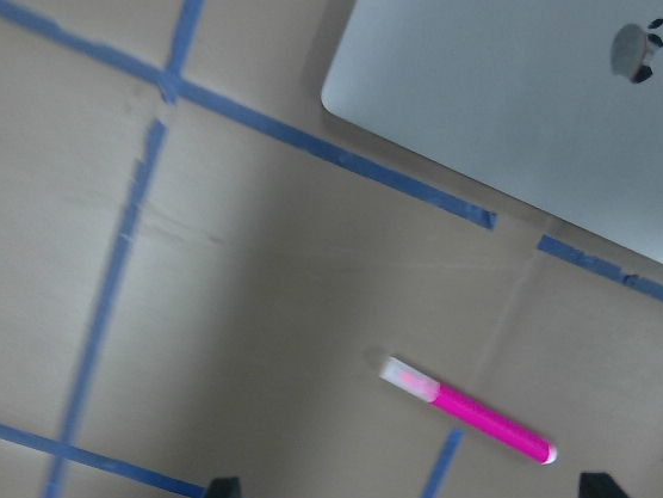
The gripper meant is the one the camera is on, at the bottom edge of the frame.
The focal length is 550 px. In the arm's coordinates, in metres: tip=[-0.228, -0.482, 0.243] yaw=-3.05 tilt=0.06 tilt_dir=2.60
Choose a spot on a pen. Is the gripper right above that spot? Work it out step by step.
Pen: pixel (468, 410)
Where the gripper would land: (365, 329)
Gap right in the image ≈ 0.070 m
Gap up in the image ≈ -0.059 m
Image right, in the arm's axes = (cos(yaw), sin(yaw)) = (cos(-3.05), sin(-3.05)) = (-0.996, -0.091)
Image up, in the arm's axes = (-sin(yaw), cos(yaw)) = (0.091, -0.996)
Move = gap right * image right + gap up * image up = 0.070 * (-0.996, -0.091) + (-0.059) * (0.091, -0.996) = (-0.075, 0.052) m
Goal = tip + move = (-0.228, -0.482) + (-0.075, 0.052) = (-0.303, -0.430) m
Distance to move = sqrt((-0.075)^2 + 0.052^2) = 0.091 m
Lined up (within 0.02 m)? 0.091 >= 0.02, so no
